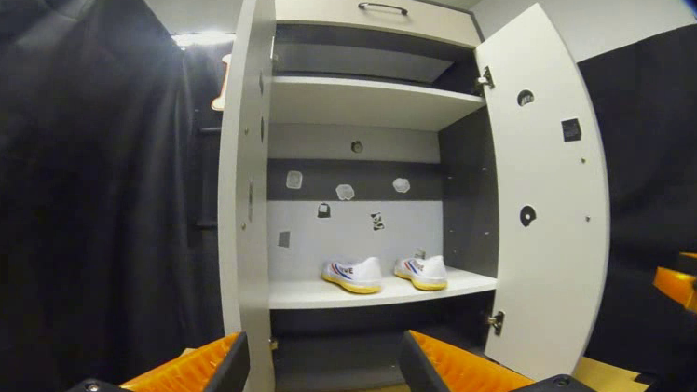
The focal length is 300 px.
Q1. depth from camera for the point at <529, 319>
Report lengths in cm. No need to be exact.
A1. The camera is 43 cm from the point at <529, 319>.

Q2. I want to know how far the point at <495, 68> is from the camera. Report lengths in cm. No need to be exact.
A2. 51 cm.

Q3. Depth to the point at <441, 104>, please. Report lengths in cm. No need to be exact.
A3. Roughly 60 cm.

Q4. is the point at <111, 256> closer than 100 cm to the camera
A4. Yes

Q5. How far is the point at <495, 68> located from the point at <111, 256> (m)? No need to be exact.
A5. Just about 1.04 m.

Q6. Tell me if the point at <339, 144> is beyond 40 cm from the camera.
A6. Yes

